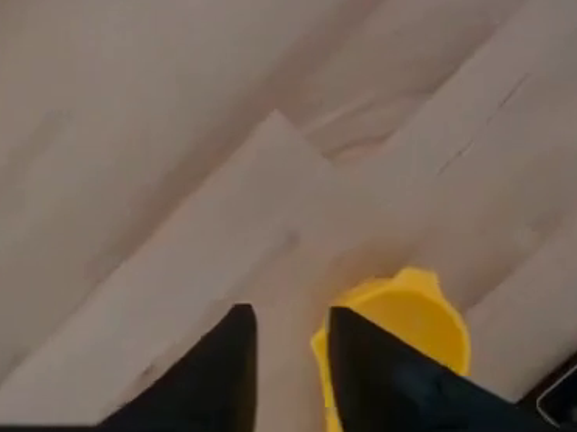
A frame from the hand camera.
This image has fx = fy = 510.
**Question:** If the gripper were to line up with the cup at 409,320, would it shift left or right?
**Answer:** right

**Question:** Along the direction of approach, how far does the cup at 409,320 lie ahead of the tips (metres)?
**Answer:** 0.108

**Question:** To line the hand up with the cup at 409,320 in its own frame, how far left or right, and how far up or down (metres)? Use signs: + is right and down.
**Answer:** (0.061, 0.056)

